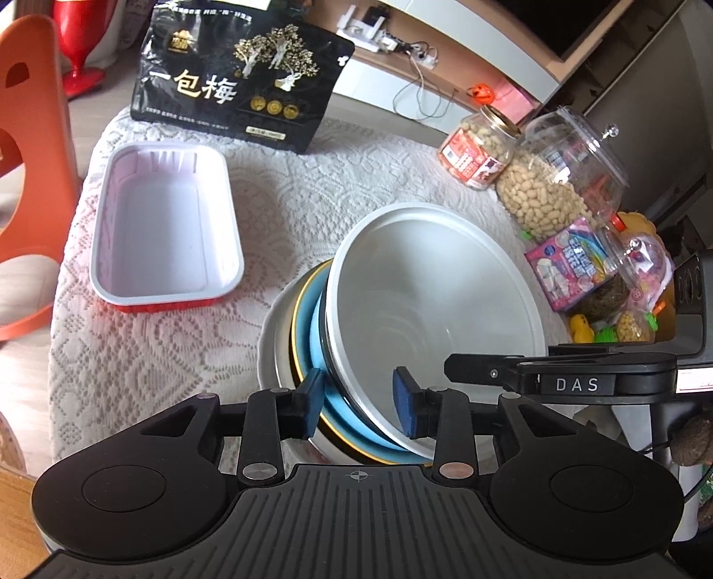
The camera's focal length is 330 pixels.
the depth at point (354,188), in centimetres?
41.0 centimetres

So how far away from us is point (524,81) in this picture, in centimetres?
153.6 centimetres

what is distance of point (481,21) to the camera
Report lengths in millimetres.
1181 millimetres

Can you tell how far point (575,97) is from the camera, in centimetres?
175.9 centimetres

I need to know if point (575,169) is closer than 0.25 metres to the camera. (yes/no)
no

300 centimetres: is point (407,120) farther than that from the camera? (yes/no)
no

